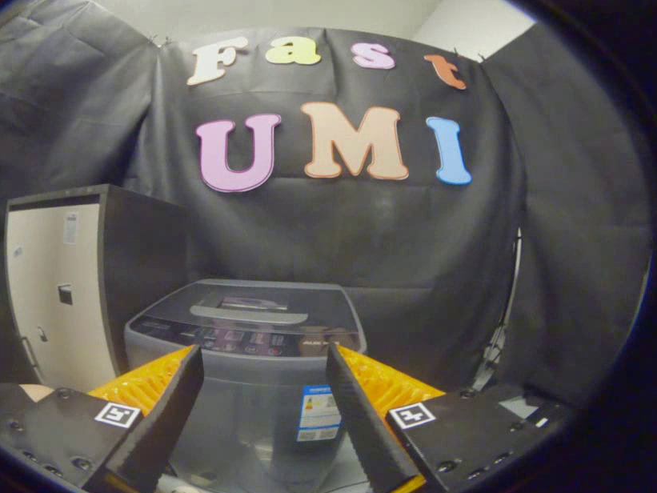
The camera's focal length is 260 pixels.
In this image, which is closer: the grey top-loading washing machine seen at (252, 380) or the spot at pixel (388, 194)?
the grey top-loading washing machine seen at (252, 380)

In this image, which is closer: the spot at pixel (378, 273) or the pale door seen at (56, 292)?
the pale door seen at (56, 292)

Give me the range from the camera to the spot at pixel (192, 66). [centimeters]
71.2cm

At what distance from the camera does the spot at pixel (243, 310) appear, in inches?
17.0in

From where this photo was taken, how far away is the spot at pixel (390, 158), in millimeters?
778mm

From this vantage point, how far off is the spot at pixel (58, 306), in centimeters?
26.7cm

